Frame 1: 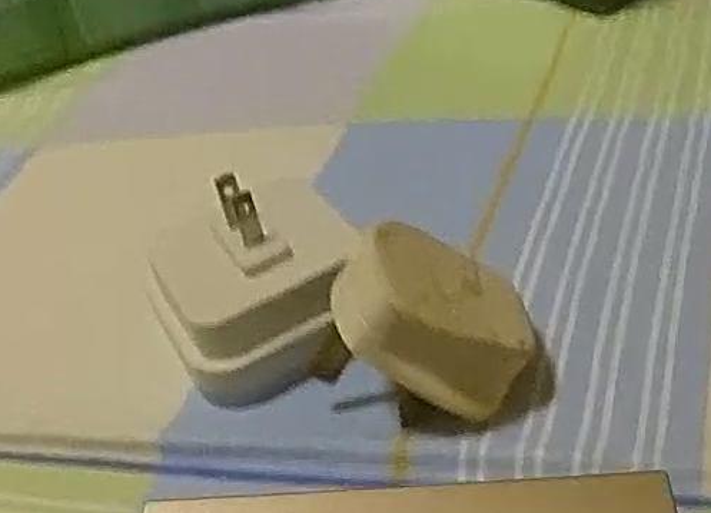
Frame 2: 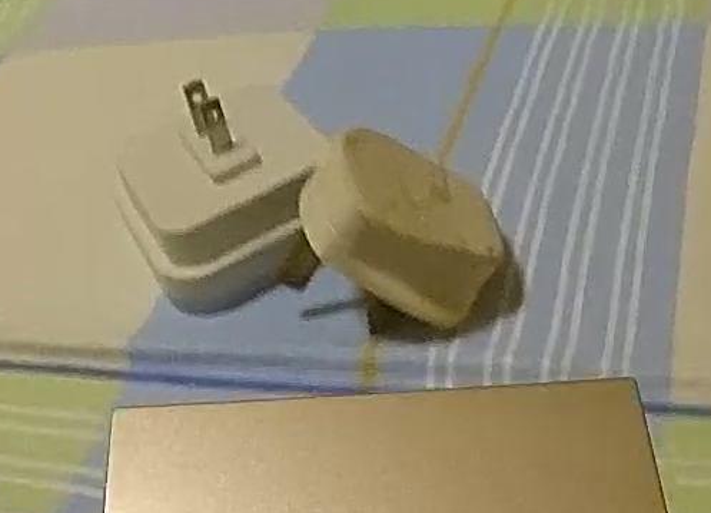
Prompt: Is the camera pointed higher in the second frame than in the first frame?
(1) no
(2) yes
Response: 1

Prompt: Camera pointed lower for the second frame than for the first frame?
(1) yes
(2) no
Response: 1

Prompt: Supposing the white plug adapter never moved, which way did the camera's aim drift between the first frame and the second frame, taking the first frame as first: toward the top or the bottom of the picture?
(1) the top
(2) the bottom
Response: 2

